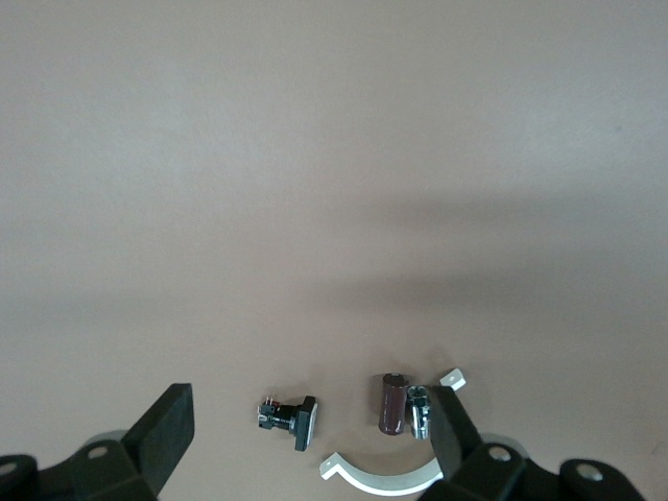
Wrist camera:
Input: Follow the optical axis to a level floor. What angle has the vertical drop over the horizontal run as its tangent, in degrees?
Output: 79
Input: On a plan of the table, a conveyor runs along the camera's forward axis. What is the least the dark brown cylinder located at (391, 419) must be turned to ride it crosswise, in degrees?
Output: 85
